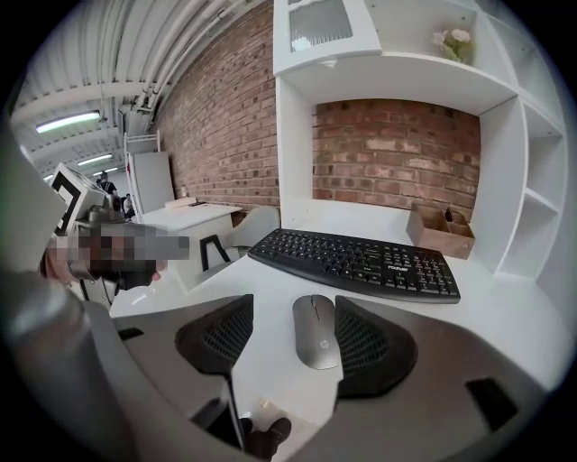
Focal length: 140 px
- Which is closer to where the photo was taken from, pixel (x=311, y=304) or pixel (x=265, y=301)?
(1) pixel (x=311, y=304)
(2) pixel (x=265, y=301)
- (1) pixel (x=311, y=304)
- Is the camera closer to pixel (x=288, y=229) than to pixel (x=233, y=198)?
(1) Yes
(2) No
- (1) Yes
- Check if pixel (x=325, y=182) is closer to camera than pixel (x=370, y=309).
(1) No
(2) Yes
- (1) No
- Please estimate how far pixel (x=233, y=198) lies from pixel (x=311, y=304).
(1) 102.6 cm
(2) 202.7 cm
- (1) 102.6 cm
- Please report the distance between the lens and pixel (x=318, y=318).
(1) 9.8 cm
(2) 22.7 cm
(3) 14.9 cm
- (3) 14.9 cm
